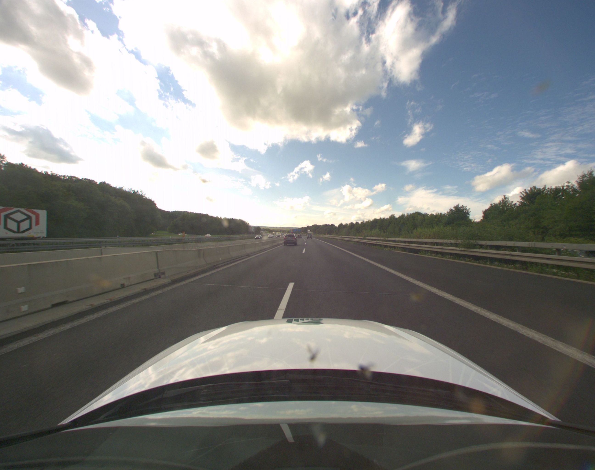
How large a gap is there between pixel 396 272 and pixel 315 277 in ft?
10.5

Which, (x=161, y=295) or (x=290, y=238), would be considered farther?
(x=290, y=238)

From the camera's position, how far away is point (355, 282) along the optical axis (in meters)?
6.94

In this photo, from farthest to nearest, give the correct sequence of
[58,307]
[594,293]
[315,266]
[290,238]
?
[290,238]
[315,266]
[594,293]
[58,307]

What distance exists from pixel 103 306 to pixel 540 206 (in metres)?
50.3

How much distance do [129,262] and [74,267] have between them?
1.56 metres

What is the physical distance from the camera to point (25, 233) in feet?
68.1

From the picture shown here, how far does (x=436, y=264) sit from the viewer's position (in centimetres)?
1044

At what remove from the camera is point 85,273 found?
523 cm

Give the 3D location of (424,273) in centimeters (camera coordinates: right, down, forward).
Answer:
(459, 147, 836)

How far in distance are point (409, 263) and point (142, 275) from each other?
11.2m

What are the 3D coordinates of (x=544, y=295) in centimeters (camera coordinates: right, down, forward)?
(566, 142, 518)

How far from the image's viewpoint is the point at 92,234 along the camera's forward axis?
169 ft

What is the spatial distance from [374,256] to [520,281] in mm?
7960

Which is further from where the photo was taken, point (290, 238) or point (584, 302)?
point (290, 238)

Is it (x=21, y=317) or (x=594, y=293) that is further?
(x=594, y=293)

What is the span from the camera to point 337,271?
920 cm

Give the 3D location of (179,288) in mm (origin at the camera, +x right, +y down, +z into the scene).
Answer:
(-3654, 1618, 6644)

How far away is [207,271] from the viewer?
9602 mm

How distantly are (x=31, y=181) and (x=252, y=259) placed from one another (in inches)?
1786

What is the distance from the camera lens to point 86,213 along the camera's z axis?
4402cm

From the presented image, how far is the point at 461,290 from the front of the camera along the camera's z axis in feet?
19.1

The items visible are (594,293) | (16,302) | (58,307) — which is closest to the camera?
(16,302)
